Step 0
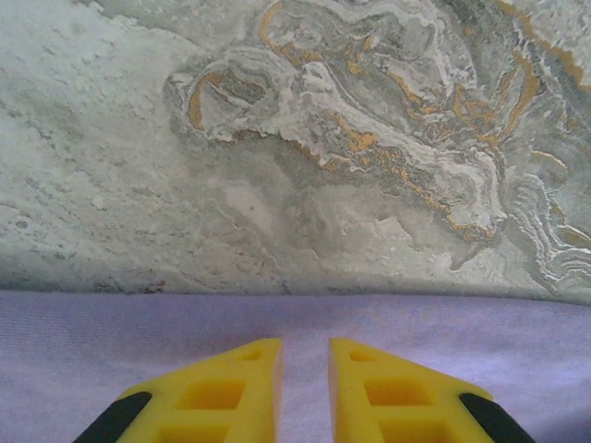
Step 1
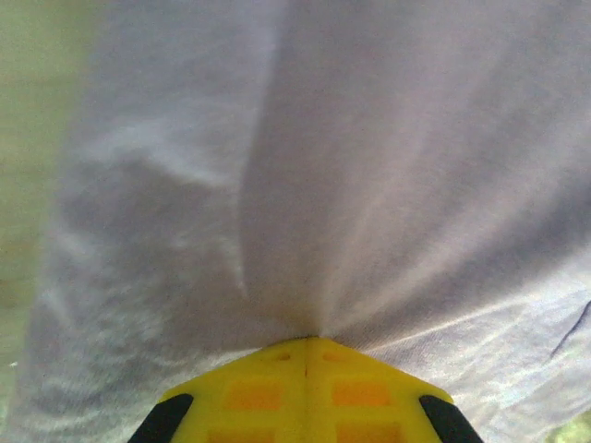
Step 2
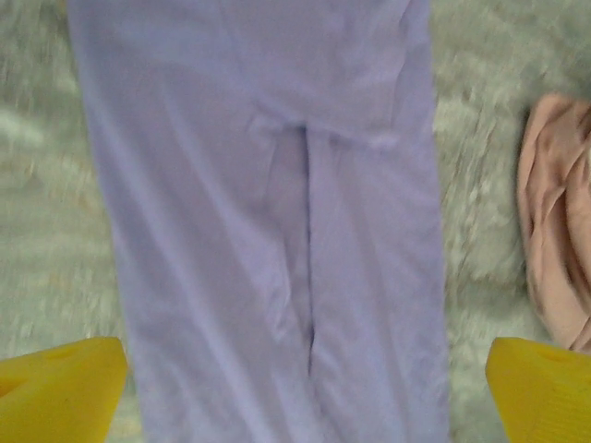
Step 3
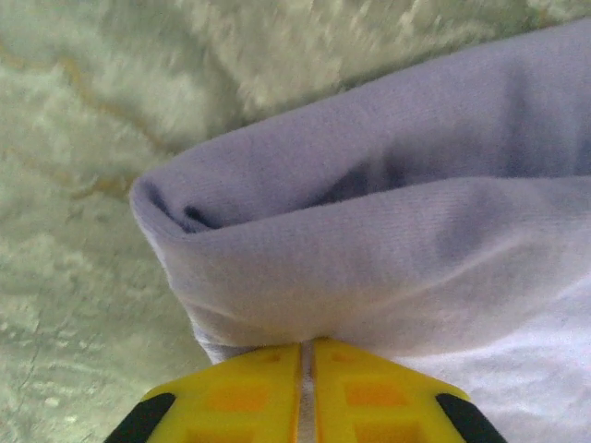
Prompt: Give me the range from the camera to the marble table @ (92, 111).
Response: about 60mm

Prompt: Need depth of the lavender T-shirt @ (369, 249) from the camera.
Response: about 73mm

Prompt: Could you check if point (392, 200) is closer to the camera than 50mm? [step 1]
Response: no

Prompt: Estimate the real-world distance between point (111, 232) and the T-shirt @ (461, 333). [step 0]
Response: about 114mm

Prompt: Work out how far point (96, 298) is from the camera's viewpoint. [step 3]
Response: about 74mm

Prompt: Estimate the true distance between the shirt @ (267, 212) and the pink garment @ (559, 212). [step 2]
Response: about 274mm

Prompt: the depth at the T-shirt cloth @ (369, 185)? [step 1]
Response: about 67mm

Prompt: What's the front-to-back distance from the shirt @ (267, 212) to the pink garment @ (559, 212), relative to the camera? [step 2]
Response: about 75mm

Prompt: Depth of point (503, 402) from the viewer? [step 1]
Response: about 144mm

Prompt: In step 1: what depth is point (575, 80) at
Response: about 65mm

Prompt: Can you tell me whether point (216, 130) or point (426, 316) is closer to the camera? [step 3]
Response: point (216, 130)

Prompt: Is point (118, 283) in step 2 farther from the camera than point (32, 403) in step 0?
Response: yes

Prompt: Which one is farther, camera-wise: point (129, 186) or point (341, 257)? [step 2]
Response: point (341, 257)

